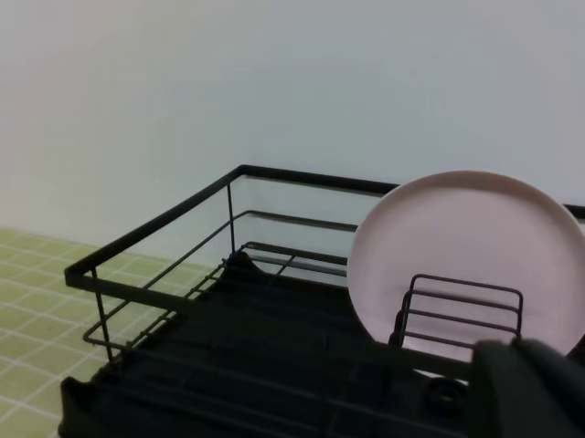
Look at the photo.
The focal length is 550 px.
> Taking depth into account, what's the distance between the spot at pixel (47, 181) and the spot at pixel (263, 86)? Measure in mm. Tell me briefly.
Looks like 344 millimetres.
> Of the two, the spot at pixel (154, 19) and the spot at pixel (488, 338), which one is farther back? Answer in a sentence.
The spot at pixel (154, 19) sits farther back.
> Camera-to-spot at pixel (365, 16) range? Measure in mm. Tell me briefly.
Estimated at 509 millimetres.
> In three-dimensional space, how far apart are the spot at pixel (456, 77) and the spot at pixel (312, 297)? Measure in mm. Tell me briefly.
About 258 millimetres.
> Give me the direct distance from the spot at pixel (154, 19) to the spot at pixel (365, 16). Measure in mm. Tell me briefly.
Close to 224 millimetres.
